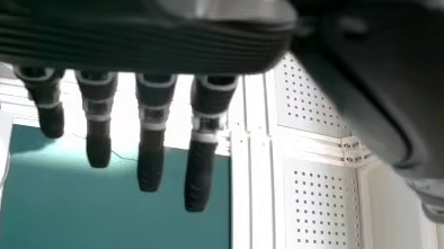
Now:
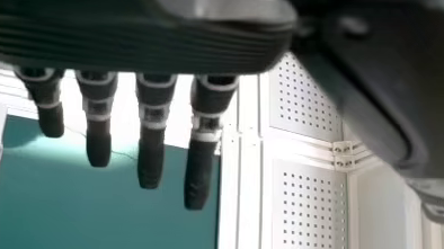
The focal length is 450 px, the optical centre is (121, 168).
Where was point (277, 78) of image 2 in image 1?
[283, 76]
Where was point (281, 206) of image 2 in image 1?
[293, 205]
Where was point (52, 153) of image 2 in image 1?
[59, 161]
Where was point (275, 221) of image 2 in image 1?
[288, 220]
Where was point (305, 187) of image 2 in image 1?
[317, 185]
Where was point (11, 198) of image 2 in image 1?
[21, 209]
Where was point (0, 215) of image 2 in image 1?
[10, 227]
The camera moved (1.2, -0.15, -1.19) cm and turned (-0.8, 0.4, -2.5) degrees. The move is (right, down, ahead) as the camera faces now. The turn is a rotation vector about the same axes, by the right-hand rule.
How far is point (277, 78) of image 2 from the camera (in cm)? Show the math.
Same point in image 1: (283, 76)
Lens distortion: too large to triangulate
Estimated depth ≈ 104.1 cm
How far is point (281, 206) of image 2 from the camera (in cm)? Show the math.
Same point in image 1: (293, 205)
Lens distortion: too large to triangulate
Estimated depth ≈ 94.1 cm
